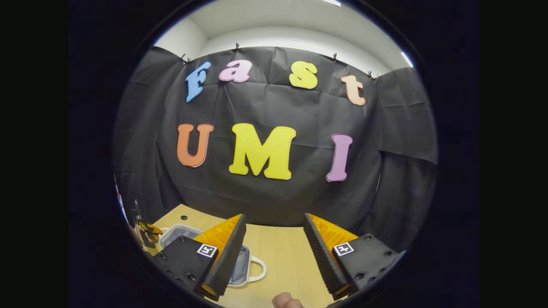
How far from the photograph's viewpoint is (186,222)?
0.70 metres

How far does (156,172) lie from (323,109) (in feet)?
4.40

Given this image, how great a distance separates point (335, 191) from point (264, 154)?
503 mm

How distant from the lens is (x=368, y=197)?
80.6 centimetres

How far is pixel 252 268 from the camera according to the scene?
1.449ft

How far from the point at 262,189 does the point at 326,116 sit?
0.62m

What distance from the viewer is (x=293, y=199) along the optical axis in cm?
78.5

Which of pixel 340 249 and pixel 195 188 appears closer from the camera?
pixel 340 249

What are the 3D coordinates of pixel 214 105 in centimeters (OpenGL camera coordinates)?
(-36.6, 44.7, -77.5)

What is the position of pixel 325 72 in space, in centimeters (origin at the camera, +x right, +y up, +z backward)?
(37.1, 73.4, -71.1)

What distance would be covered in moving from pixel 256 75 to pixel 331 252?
997 millimetres

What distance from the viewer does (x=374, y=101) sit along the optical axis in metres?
0.72

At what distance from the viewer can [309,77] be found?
2.364 ft

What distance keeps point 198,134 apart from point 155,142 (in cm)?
47.3

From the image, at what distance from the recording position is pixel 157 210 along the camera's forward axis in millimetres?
832

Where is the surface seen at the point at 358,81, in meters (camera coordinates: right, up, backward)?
(0.647, 0.726, -0.715)

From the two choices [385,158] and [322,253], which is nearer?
[322,253]

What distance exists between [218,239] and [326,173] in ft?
2.47

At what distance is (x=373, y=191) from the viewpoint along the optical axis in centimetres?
80.9

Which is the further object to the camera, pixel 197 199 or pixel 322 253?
pixel 197 199

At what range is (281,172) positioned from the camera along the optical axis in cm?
77.1
